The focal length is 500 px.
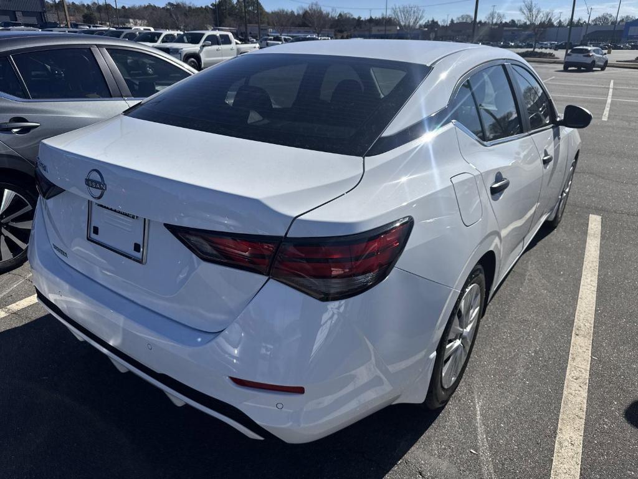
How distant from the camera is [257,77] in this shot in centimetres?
277

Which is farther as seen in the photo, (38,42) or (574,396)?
(38,42)

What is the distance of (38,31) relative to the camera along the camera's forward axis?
4.53 meters

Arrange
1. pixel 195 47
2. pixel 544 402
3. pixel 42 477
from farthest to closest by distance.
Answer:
pixel 195 47
pixel 544 402
pixel 42 477

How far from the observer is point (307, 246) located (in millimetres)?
1558

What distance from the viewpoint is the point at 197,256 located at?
1.69m

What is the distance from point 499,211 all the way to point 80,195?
1940 mm

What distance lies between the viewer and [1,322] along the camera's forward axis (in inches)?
125

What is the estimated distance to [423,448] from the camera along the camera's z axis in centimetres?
227

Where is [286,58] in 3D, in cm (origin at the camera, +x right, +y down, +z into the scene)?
(-19, -104, 286)

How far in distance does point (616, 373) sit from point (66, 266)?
2916 millimetres

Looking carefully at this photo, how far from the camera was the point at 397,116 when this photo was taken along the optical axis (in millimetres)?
2094

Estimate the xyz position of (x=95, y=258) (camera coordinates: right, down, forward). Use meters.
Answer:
(-0.91, 0.08, 2.04)

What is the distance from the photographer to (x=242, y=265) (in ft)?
5.30

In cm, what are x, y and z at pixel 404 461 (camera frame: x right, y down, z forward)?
(38, 98, 220)

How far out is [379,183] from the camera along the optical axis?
5.85 ft

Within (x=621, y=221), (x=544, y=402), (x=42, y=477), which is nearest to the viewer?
(x=42, y=477)

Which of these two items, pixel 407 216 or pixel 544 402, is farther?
pixel 544 402

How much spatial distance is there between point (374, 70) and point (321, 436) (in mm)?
1745

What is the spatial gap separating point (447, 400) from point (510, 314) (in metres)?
1.19

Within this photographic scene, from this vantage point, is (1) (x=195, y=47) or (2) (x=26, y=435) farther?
(1) (x=195, y=47)

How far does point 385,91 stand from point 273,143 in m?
0.64

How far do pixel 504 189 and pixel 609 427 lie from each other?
1256mm
